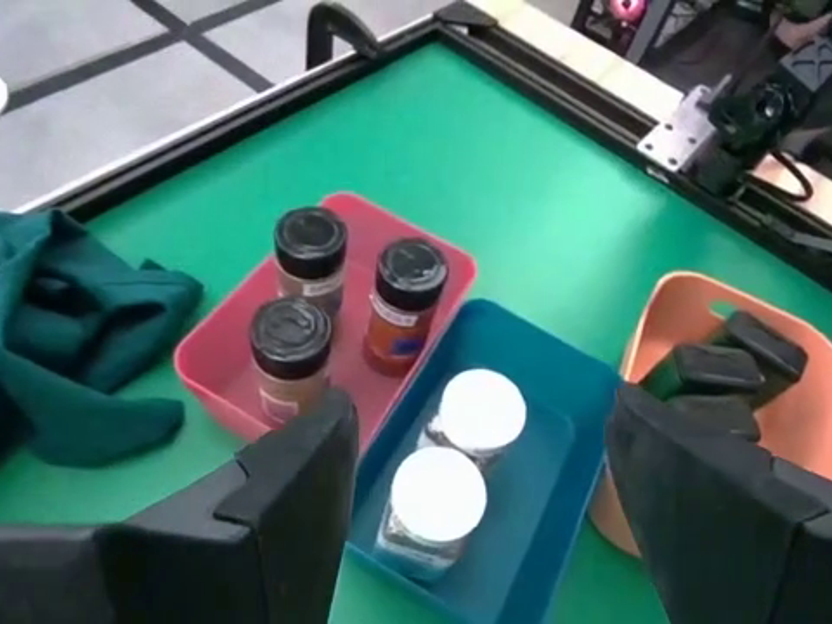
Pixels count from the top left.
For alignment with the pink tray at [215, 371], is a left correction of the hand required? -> Yes
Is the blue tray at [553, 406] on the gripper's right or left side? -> Right
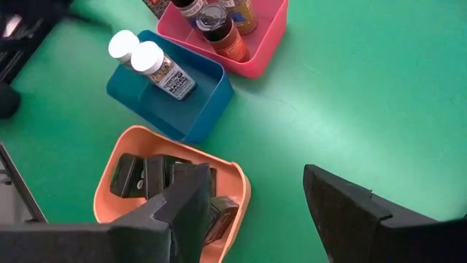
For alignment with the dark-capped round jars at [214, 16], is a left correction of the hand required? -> Yes
